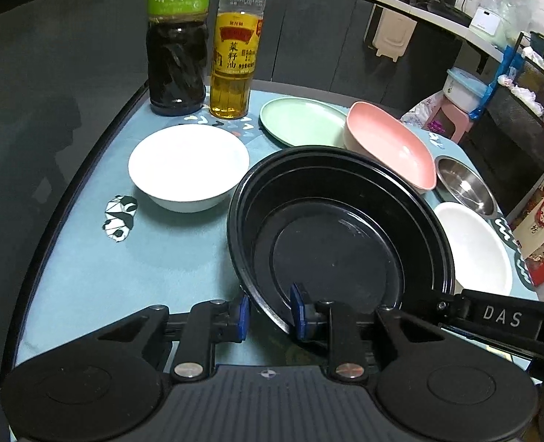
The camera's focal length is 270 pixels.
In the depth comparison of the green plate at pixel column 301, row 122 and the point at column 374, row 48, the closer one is the green plate at pixel column 301, row 122.
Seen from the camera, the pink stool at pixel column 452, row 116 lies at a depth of 34.8 inches.
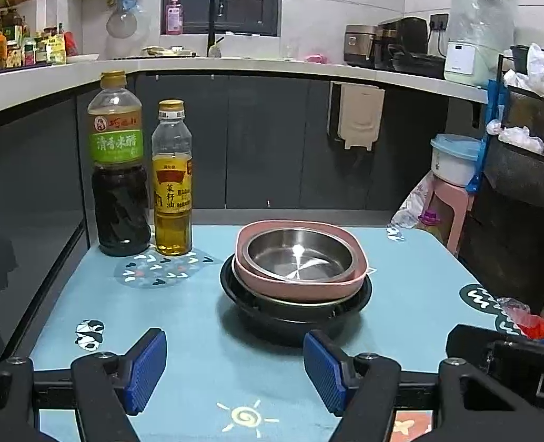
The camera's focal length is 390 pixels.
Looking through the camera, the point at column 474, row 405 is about 3.2 inches away.
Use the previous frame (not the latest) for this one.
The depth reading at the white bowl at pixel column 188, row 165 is 9.5 inches.
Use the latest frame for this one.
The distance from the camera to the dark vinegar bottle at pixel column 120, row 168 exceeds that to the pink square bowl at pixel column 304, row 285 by 4.7 inches.
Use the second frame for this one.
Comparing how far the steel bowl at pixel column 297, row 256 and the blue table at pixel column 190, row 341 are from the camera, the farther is the steel bowl.
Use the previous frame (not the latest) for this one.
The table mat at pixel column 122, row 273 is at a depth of 7.1 inches.
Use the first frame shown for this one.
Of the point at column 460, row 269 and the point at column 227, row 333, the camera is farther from the point at column 460, row 269.
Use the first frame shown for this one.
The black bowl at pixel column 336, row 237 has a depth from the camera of 8.1 inches.
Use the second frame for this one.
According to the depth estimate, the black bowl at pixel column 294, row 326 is 13.8 inches from the camera.
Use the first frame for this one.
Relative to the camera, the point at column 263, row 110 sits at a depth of 13.1 inches.
